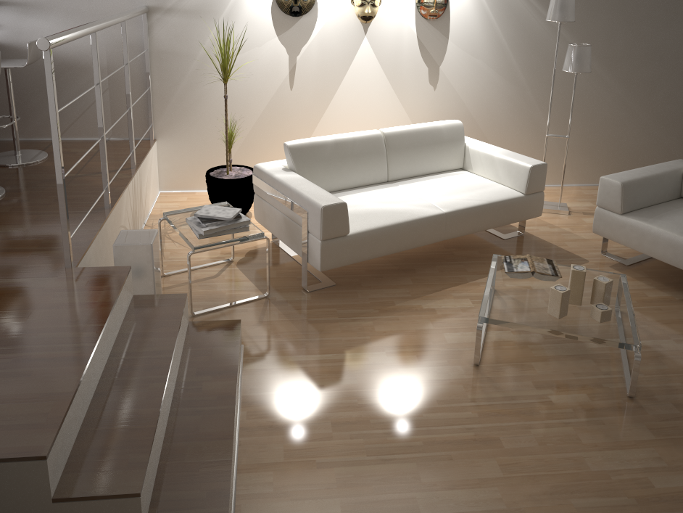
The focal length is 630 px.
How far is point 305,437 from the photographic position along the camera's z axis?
2.68m

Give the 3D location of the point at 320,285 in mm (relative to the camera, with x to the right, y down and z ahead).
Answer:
(-126, 164, 3816)

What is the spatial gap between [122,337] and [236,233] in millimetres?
947

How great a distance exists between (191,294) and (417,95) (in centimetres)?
267

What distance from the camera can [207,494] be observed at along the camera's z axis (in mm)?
2208

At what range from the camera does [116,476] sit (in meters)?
2.06

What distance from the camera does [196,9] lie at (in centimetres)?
462

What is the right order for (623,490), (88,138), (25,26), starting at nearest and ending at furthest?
(623,490) < (25,26) < (88,138)

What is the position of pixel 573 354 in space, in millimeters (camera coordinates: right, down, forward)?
(1138, 470, 3257)

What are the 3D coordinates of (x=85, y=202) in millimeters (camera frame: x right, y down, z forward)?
(-1497, -313, 3701)

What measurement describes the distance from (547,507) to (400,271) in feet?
5.98

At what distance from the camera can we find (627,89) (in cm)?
530

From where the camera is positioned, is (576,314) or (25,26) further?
(25,26)

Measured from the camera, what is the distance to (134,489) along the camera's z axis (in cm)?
201

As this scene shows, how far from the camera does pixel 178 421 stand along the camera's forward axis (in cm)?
251

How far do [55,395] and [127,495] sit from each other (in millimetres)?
414

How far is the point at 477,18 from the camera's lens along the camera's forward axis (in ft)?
16.0

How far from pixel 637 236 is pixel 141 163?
3299 mm

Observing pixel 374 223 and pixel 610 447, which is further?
pixel 374 223

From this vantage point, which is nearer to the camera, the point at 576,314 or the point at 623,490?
the point at 623,490

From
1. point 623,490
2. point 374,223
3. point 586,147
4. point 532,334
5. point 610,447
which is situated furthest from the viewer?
point 586,147

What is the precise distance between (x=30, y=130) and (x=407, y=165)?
2966 millimetres

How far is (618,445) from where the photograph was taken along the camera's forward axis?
106 inches
